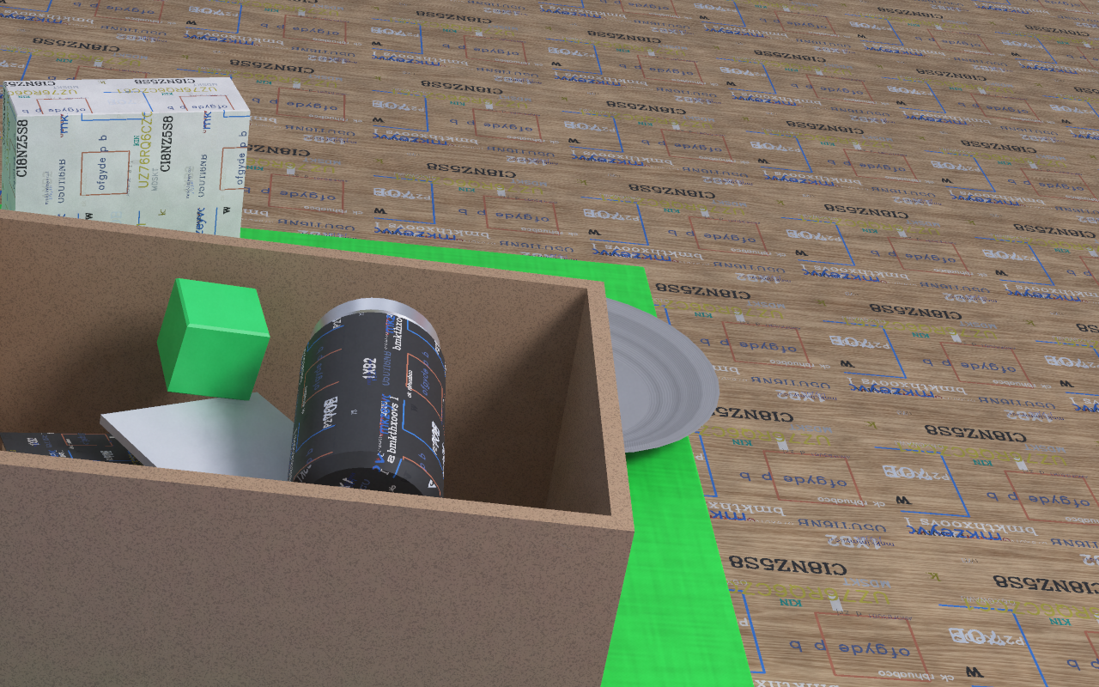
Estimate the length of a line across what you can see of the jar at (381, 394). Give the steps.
Actual size ~ 8.0 cm
Endpoints: (298, 385), (445, 401)
Apparent size = sqrt((445 - 298)**2 + (401 - 385)**2) = 148 px
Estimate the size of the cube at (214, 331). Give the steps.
Actual size ~ 6.6 cm
Endpoints: (206, 395), (221, 284)
Apparent size = sqrt((221 - 206)**2 + (395 - 284)**2) = 112 px
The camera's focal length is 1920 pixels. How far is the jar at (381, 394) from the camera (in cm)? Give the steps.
Depth = focal length * actual size / apparent size = 1920 * 8.0 / 148 = 103.8 cm
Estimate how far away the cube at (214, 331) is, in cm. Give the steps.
Depth = focal length * actual size / apparent size = 1920 * 6.6 / 112 = 113.1 cm
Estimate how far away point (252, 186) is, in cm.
318.2
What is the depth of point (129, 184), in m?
1.377
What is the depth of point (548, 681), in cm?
101.5
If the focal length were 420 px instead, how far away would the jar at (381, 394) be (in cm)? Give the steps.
Depth = focal length * actual size / apparent size = 420 * 8.0 / 148 = 22.7 cm
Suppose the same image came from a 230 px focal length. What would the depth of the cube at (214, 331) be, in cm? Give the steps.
Depth = focal length * actual size / apparent size = 230 * 6.6 / 112 = 13.6 cm
